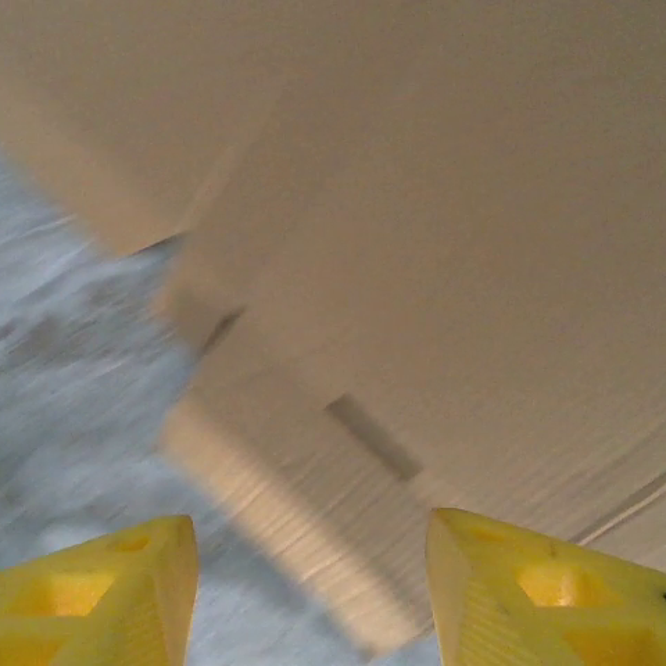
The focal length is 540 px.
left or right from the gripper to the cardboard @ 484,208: Right
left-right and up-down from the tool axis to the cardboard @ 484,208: Right by 6 centimetres, up by 3 centimetres
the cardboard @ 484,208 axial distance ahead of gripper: 11 centimetres
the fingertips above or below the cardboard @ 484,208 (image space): Below
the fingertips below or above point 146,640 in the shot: Above
